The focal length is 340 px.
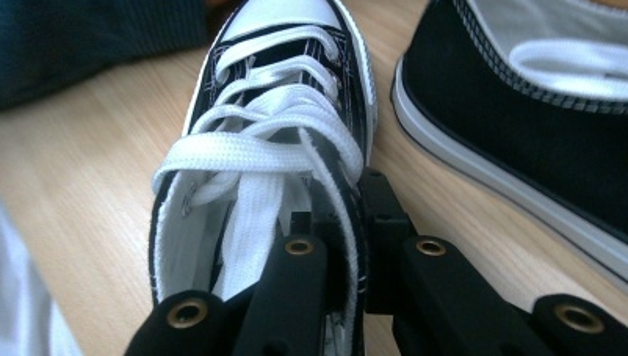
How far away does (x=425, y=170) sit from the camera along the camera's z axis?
18.1 centimetres

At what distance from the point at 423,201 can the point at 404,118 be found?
0.142 ft

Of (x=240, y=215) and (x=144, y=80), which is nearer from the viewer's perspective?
(x=240, y=215)

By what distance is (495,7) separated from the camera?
0.451ft

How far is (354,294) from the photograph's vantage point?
7.8 cm

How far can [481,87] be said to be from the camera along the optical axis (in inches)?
5.14

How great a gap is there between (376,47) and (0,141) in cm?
24.6

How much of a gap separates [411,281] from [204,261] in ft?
0.218

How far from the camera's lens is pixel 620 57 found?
0.132 meters

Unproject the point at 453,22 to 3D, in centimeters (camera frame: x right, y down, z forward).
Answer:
(5.2, -5.8, 12.7)

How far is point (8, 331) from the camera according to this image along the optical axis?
0.171 m

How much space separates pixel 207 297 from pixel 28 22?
180mm

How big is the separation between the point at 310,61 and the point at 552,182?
107mm

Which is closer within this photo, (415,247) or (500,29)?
(415,247)

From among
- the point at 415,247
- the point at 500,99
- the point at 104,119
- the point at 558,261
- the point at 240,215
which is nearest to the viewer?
the point at 415,247

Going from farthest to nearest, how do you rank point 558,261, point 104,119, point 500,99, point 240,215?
point 104,119
point 558,261
point 500,99
point 240,215

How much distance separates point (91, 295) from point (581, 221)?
0.751ft

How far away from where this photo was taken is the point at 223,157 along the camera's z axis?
8.5cm

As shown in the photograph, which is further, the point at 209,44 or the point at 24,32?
the point at 209,44

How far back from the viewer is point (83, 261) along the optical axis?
0.588 feet

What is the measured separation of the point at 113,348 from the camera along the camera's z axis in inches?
6.36

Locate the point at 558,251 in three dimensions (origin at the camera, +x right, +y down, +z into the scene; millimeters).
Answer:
(115, 35, 160)

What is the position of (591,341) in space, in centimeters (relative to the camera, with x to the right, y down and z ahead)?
(4.2, 2.5, 5.2)
